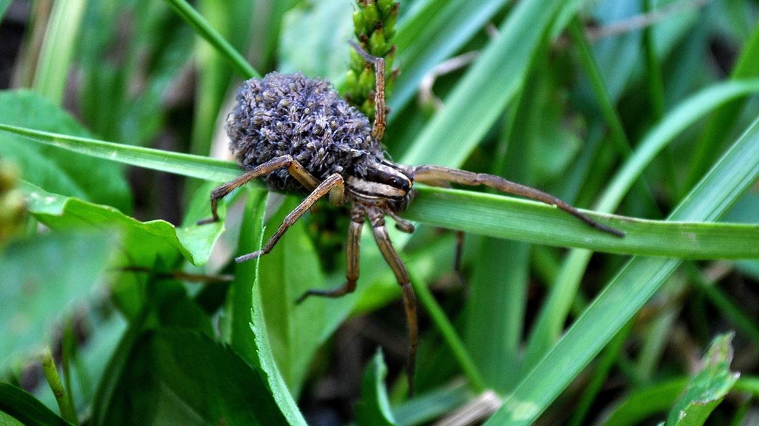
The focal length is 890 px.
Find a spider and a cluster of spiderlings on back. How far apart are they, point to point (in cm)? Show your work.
Spider: pixel (340, 169), depth ≈ 11.0 cm
Cluster of spiderlings on back: pixel (300, 129), depth ≈ 10.6 cm
Offset in the image plane ≈ 0.7 cm
Depth offset = 11.0 - 10.6 = 0.4 cm
Straight-line distance = sqrt(offset in the image plane^2 + depth offset^2) = sqrt(0.7^2 + 0.4^2) = 0.8 cm
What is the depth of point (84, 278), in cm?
6.6
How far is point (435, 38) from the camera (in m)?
0.140
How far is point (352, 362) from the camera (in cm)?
15.1
